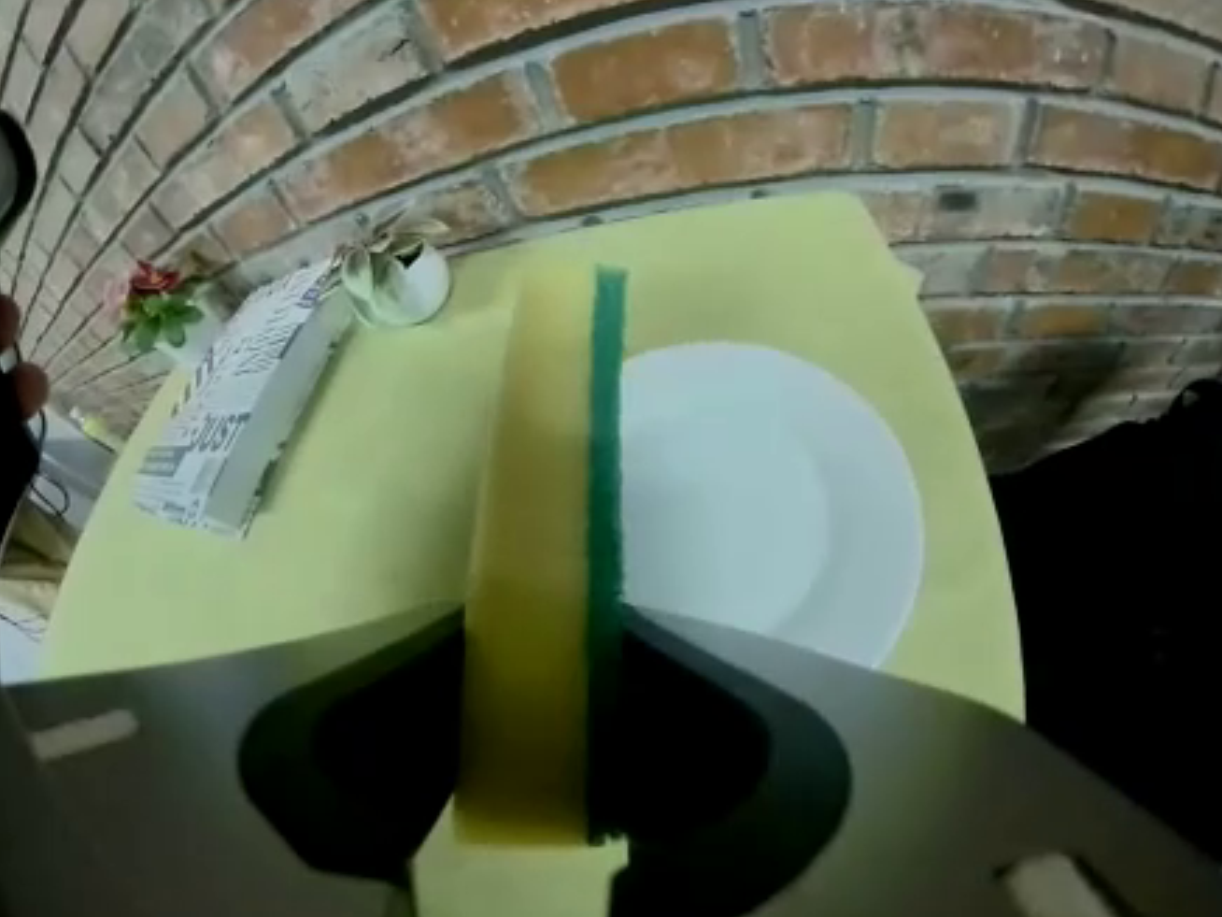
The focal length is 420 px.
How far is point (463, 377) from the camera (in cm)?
25.1
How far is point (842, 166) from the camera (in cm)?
22.0
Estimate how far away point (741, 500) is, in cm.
15.1
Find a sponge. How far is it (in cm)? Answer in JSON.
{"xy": [545, 579], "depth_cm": 9.2}
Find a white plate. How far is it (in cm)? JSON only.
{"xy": [769, 494], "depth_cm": 14.7}
